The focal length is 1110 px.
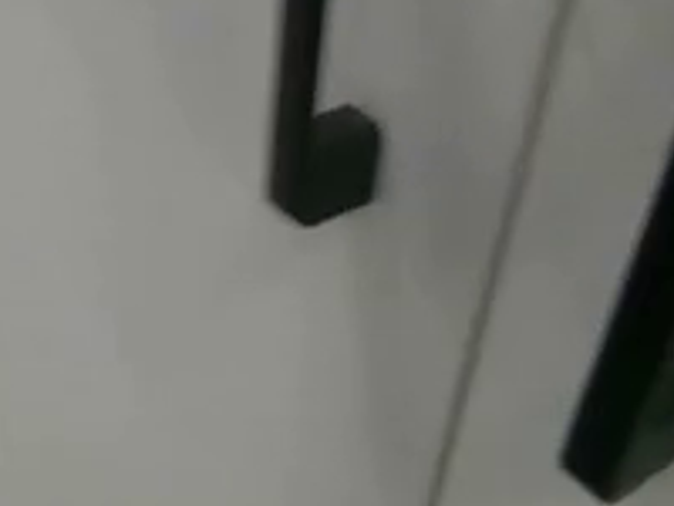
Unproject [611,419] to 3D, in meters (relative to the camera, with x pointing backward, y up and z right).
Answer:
(-0.188, -0.027, 0.044)

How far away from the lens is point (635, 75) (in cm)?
18.6

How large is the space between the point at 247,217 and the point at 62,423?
20.5 centimetres

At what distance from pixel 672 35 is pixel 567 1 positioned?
2.0 centimetres

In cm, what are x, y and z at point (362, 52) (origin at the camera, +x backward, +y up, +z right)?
(-23.2, 4.2, 0.5)

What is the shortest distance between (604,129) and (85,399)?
0.920 feet

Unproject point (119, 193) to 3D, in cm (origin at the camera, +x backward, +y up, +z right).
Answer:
(-33.8, 1.8, -6.8)

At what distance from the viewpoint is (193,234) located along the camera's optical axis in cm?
31.2

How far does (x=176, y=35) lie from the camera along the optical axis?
11.09 inches

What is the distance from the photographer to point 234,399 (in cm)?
33.1

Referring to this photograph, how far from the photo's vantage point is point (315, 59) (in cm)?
21.3

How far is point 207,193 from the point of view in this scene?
29.9 centimetres

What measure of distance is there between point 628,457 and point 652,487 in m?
0.031

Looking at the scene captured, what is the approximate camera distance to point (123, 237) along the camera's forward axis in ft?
1.137

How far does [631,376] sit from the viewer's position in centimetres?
18.2

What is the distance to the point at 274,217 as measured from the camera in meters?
0.280
